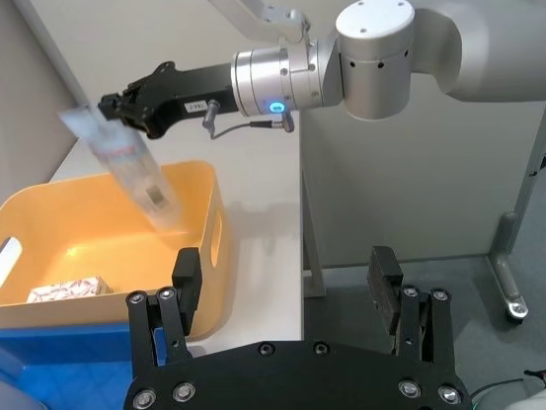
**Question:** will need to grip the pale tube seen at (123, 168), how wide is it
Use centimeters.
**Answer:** Roughly 4.7 cm

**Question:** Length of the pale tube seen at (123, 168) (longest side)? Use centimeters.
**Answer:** Roughly 16.1 cm

